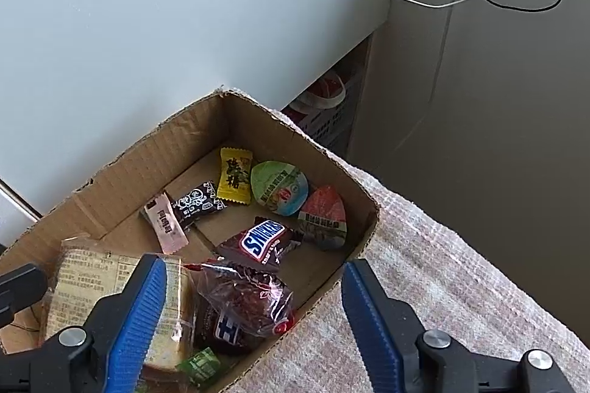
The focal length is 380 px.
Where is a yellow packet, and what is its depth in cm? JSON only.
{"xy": [236, 162], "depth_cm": 31.5}
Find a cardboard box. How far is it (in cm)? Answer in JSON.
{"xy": [175, 156], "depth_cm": 31.3}
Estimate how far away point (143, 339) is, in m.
0.094
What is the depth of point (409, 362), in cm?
7.0
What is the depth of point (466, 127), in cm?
60.9
